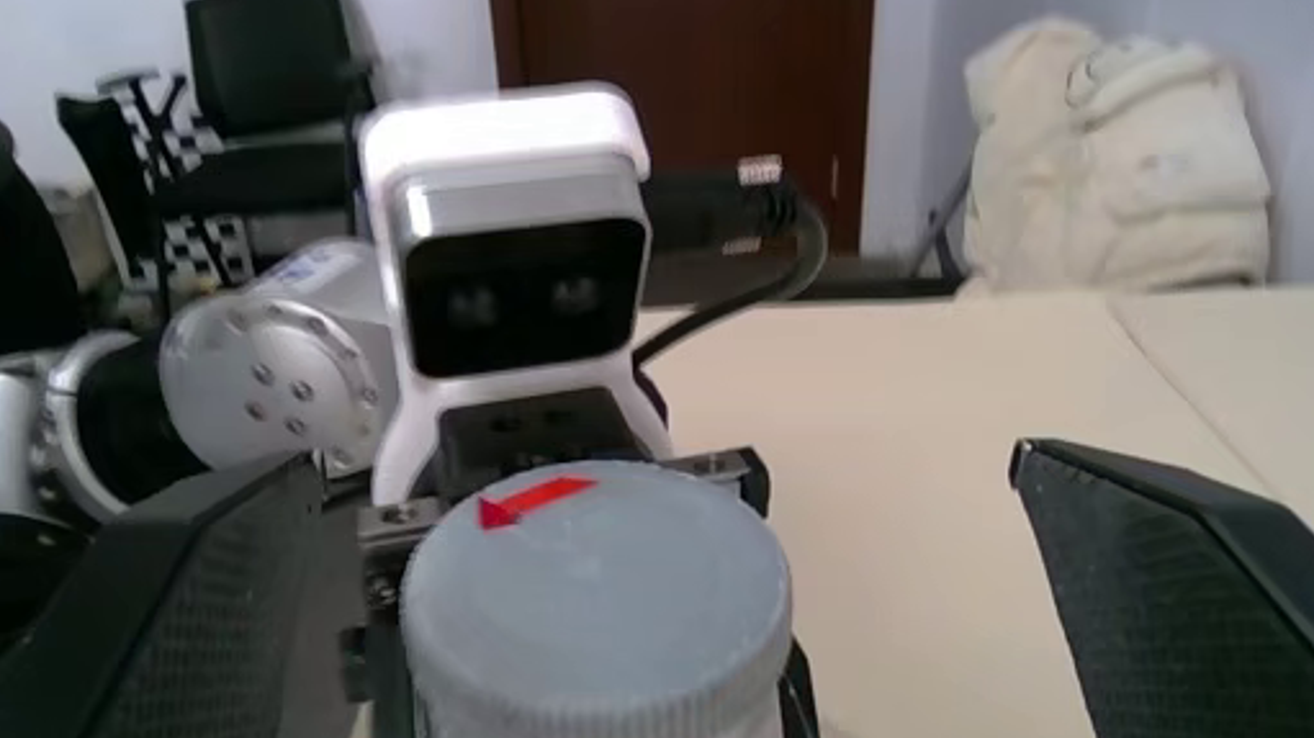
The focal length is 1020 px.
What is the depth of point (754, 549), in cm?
11.4
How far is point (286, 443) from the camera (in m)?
0.281
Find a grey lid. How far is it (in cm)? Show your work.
Position in the image: (649, 651)
Edge pixels: (402, 613), (790, 613)
Apparent size = 790 - 402 = 388 px
True size ≈ 4.1 cm
Depth = focal length × true size / apparent size = 1020 × 4.1 / 388 = 10.8 cm
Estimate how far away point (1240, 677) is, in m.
0.068
